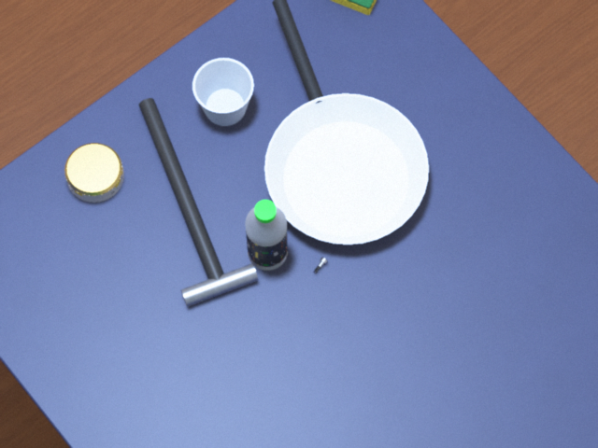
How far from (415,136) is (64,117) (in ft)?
3.123

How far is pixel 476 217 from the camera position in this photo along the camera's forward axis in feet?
8.631

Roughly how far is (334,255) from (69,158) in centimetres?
41.7

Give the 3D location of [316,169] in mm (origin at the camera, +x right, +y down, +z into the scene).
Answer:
(26, -82, 2655)

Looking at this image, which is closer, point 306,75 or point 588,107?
point 306,75

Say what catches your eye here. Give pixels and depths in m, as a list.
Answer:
- hammer [192, 217]: 2.604 m
- pan [343, 160]: 2.661 m

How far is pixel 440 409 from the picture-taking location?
2525mm

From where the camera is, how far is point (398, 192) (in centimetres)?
264.1

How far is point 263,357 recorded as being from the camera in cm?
255.3

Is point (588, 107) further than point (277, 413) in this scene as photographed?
Yes

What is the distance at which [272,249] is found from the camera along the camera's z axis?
8.280 ft

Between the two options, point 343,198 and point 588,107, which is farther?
point 588,107

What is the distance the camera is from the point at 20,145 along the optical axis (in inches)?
131.39

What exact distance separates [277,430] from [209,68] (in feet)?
1.807

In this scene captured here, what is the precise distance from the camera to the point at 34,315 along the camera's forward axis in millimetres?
2577

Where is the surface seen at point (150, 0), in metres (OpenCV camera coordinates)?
(-0.287, -0.433, 3.448)

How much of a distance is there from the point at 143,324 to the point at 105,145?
0.278 meters

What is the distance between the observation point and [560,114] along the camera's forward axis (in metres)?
3.358
